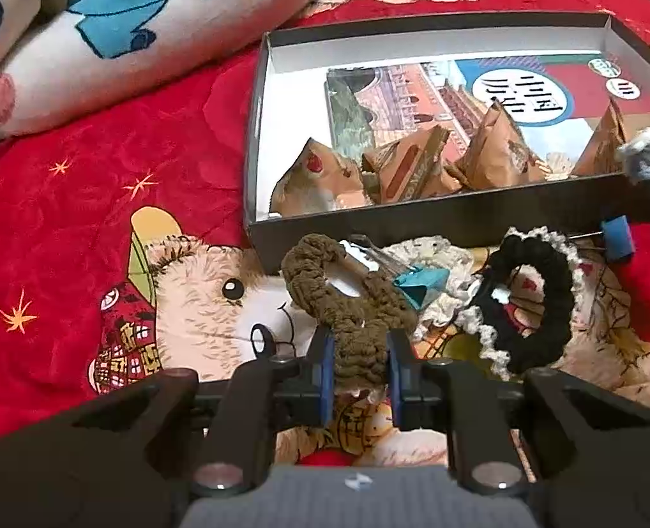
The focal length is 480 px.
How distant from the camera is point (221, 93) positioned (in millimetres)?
371

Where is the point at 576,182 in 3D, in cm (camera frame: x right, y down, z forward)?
(12.4, -3.9, 21.0)

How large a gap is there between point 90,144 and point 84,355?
0.651 ft

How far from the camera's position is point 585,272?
0.734 ft

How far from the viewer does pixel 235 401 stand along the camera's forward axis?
8.6cm

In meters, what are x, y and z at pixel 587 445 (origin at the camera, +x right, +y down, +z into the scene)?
(0.040, 0.029, 0.063)

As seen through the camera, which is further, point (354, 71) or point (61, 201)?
point (354, 71)

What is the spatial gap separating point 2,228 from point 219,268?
0.588ft

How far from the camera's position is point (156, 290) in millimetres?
249

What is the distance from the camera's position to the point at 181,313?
239 millimetres

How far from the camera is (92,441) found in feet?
0.222

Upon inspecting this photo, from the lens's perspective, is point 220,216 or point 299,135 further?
point 299,135

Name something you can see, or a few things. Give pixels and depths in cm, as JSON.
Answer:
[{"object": "blue binder clip", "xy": [617, 236], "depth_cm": 22.4}, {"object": "cream scrunchie", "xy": [442, 257], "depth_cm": 22.4}, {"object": "teal binder clip", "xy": [420, 283], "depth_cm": 20.4}, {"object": "white frill", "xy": [530, 309], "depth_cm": 21.4}, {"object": "black box", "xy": [429, 216], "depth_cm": 22.1}, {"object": "brown knitted scrunchie", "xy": [346, 302], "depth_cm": 15.6}]

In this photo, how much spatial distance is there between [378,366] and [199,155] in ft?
0.769

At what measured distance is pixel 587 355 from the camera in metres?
0.194

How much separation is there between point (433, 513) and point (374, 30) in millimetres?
375

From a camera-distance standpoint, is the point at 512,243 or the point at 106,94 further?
the point at 106,94

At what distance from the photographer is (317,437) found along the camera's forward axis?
193mm
